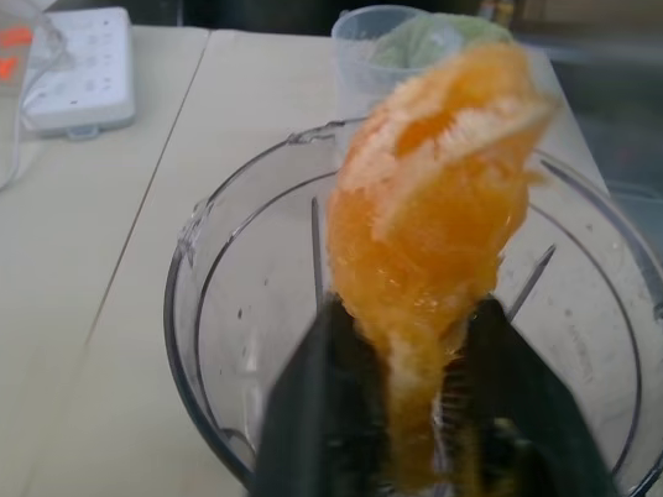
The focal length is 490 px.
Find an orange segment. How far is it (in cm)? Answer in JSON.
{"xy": [427, 205], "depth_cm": 6.1}
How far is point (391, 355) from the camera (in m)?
0.068
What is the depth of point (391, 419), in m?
0.070
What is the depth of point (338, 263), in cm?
6.7
